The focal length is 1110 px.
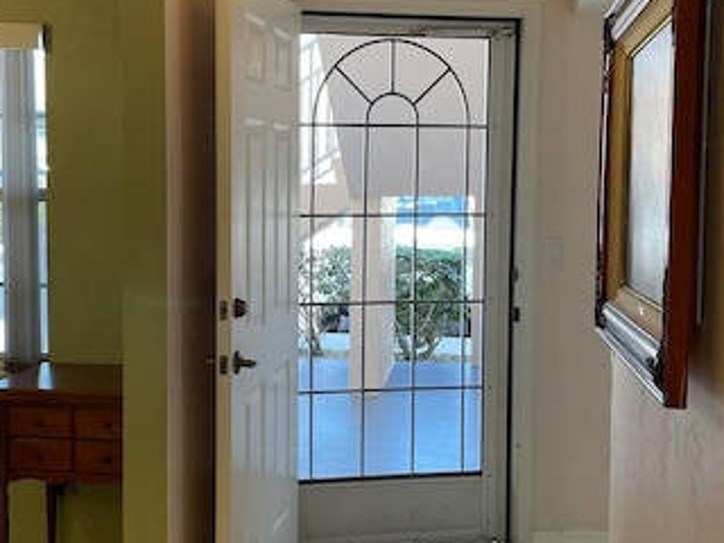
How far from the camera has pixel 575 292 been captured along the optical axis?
4.06 meters

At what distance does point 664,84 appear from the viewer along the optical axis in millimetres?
1654

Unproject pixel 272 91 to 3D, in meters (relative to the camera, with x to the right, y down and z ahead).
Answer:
(-0.27, -0.54, 3.33)

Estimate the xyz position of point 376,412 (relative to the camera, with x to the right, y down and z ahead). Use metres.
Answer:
(0.05, 0.52, 4.10)

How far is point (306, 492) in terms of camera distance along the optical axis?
159 inches

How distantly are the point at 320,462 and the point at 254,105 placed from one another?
4.90ft

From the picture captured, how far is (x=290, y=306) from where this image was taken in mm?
3603

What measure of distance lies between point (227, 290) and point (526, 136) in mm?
1500

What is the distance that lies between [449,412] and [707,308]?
266 cm

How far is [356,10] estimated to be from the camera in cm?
380

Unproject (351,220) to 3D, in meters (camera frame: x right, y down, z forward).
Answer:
(-0.04, -0.18, 4.04)

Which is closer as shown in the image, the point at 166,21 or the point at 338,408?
the point at 166,21

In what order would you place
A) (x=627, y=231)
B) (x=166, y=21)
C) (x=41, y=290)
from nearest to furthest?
1. (x=627, y=231)
2. (x=166, y=21)
3. (x=41, y=290)

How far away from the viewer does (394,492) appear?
13.5 ft

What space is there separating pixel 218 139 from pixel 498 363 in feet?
5.46

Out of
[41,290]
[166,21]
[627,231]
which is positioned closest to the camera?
[627,231]

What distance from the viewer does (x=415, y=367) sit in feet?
13.5

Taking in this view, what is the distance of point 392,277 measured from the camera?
4.08 m

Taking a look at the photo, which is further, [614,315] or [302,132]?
[302,132]

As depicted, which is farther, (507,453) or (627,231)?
(507,453)

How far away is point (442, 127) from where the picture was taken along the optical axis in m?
4.04

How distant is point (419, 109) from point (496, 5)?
17.5 inches

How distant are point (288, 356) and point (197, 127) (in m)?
0.85
